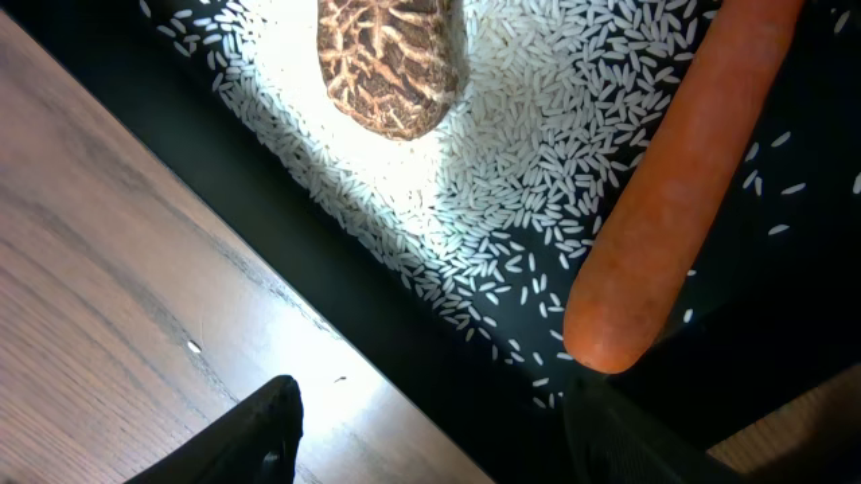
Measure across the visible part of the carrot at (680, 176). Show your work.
Physical span ≈ 2.5 cm
Endpoints: (644, 158), (721, 196)
Apparent span = sqrt((721 - 644)^2 + (196 - 158)^2) = 86 px
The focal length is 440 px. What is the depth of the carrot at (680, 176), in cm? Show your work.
Distance = focal length * physical span / apparent span = 440 * 2.5 / 86 = 12.8 cm
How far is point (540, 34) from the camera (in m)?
0.139
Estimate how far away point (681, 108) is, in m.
0.130
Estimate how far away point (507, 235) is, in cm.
16.0
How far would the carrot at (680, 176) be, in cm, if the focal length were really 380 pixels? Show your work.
Distance = focal length * physical span / apparent span = 380 * 2.5 / 86 = 11.0 cm
